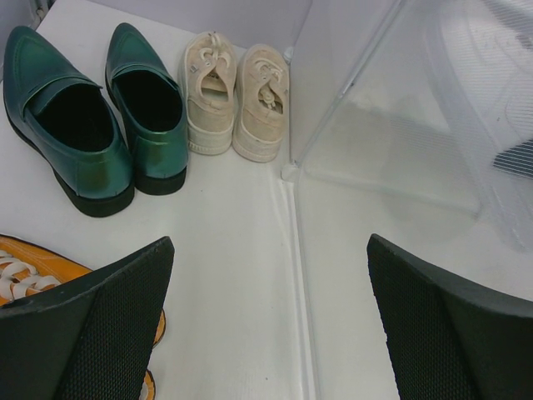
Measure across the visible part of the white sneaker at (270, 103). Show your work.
True size ≈ 7.8 cm
Edge pixels: (240, 101), (288, 105)
Apparent size = √((288 - 240)² + (105 - 101)²) = 48 px
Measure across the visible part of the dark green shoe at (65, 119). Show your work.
True size ≈ 26.9 cm
Edge pixels: (6, 45), (131, 201)
Apparent size = √((131 - 6)² + (201 - 45)²) = 200 px
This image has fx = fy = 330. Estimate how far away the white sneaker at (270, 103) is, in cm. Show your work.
Depth = focal length × true size / apparent size = 330 × 7.8 / 48 = 53.6 cm
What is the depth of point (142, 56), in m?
0.457
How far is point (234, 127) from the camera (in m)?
0.516
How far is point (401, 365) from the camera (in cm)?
10.9
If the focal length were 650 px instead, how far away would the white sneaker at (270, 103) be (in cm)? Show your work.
Depth = focal length × true size / apparent size = 650 × 7.8 / 48 = 105.6 cm
